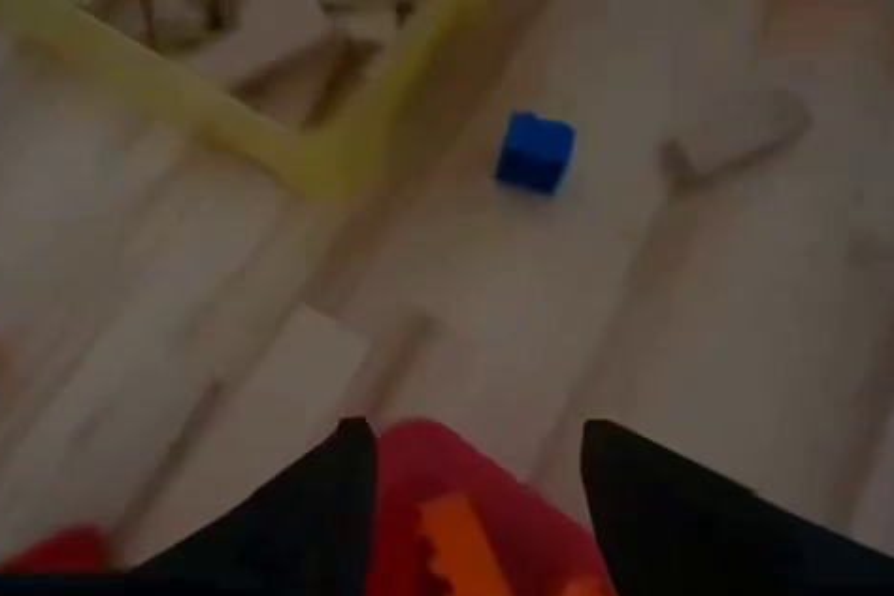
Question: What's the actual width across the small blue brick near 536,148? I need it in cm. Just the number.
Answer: 3.1

